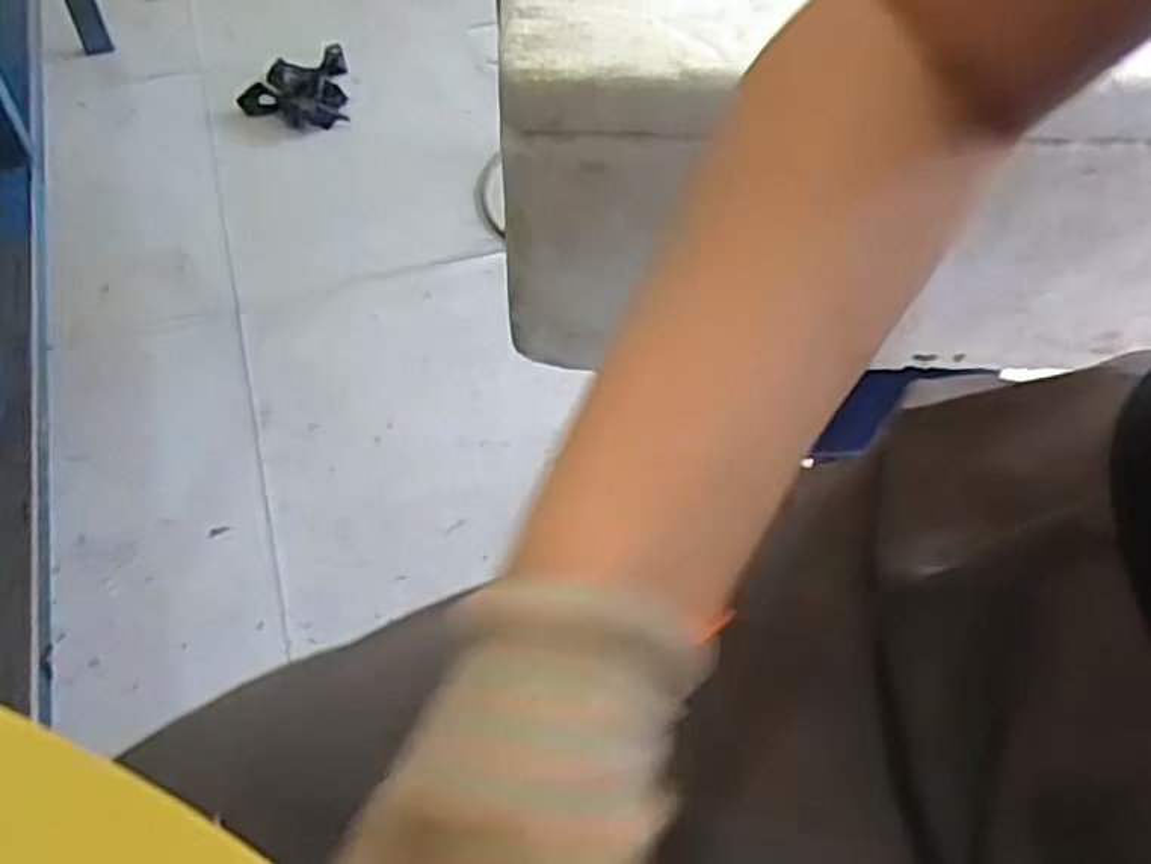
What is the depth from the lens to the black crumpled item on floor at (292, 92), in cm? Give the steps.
Edge pixels: (236, 99), (348, 99)
Actual size parallel to the image plane ≈ 18.2 cm
Size in pixels = 348 − 236 = 112 px
Focal length ≈ 950 px
Distance from the camera = focal length × actual size / size in pixels = 950 × 18.2 / 112 = 154.4 cm
